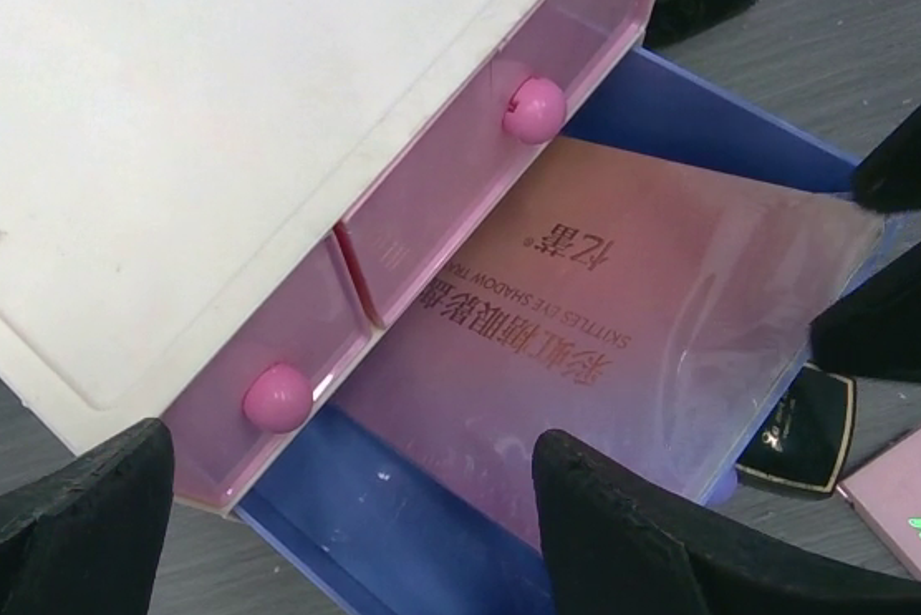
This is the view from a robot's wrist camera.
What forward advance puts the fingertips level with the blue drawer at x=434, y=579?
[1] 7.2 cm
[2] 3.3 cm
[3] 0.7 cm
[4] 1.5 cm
2
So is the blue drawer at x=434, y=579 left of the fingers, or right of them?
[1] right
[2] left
1
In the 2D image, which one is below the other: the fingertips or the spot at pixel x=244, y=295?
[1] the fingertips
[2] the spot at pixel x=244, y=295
1
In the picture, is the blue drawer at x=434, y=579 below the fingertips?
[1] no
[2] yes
2
